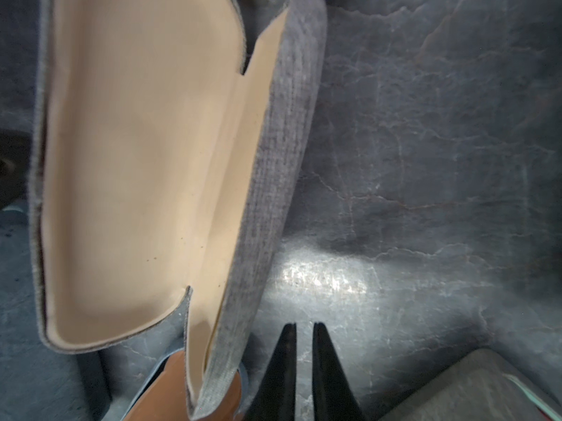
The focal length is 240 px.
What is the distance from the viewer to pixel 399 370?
0.428 feet

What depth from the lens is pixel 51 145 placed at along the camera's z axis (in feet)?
0.261

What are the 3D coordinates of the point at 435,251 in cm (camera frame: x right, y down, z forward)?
(7.5, 1.8, 10.9)

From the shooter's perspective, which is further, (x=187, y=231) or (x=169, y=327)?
(x=169, y=327)

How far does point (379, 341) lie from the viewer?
0.129 meters

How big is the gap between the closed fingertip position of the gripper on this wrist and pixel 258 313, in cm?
5.3

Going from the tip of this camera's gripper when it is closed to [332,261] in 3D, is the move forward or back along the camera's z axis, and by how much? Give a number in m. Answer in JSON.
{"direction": "forward", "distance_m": 0.027}

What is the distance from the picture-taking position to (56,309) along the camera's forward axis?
0.100 metres

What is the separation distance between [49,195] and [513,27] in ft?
0.574

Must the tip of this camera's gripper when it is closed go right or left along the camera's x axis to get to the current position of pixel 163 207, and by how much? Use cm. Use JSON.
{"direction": "left", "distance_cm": 6.5}

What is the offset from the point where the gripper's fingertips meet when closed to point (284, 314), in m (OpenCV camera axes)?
(-0.006, 0.008, 0.043)

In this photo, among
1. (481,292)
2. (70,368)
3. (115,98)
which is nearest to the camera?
(115,98)

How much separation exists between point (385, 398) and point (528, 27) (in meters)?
0.181

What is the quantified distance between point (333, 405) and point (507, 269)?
0.346 feet

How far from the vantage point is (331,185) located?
113 millimetres

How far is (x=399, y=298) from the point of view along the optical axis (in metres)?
0.119

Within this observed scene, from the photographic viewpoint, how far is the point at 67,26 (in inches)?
2.78

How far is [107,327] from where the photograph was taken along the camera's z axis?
0.382 ft

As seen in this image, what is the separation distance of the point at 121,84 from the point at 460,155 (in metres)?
0.135

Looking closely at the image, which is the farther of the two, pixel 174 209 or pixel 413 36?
pixel 174 209

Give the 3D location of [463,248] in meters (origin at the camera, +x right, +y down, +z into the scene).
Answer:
(0.087, 0.017, 0.105)

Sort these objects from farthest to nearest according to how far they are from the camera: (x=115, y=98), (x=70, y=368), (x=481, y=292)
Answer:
(x=70, y=368) > (x=481, y=292) > (x=115, y=98)

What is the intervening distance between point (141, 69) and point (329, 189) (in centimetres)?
8.6

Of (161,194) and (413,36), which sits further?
(161,194)

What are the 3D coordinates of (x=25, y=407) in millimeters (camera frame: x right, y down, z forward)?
(-137, 99, 143)

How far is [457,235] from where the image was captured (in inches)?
4.11

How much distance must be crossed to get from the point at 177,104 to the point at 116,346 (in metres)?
0.171
